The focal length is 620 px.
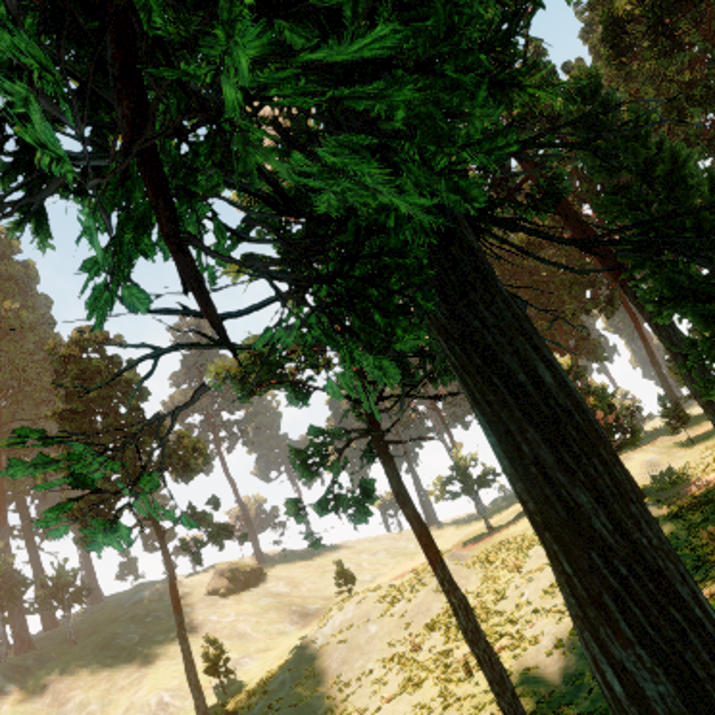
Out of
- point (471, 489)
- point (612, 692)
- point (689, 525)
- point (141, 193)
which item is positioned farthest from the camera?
point (471, 489)

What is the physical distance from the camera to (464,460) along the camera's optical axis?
49223mm

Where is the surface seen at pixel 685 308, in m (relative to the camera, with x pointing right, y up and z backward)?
(10.12, 1.47, -18.45)

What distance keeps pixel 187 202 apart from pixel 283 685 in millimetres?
33070

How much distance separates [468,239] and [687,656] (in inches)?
233

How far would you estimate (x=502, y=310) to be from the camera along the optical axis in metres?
8.22

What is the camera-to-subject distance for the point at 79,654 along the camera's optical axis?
4980cm

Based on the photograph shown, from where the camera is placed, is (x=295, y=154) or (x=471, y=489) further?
(x=471, y=489)

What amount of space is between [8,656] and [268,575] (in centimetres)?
2344

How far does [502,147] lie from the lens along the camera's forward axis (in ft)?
11.0

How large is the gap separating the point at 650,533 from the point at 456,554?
3134 centimetres

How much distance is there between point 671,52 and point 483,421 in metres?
27.9

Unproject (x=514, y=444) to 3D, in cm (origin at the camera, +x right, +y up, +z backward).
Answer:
(203, -114, -772)

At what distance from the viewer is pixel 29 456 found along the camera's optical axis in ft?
246

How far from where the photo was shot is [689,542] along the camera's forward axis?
69.6 ft

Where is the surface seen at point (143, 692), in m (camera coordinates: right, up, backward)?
(-13.71, -21.72, -39.26)

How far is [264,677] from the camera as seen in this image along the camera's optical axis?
34398 mm

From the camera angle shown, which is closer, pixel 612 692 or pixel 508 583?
pixel 612 692

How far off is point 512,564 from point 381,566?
32.2 m

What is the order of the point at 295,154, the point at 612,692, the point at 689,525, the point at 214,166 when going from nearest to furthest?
the point at 295,154 → the point at 612,692 → the point at 214,166 → the point at 689,525

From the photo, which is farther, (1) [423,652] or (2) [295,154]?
(1) [423,652]

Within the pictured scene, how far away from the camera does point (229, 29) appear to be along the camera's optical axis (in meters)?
1.34

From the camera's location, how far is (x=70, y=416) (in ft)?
118
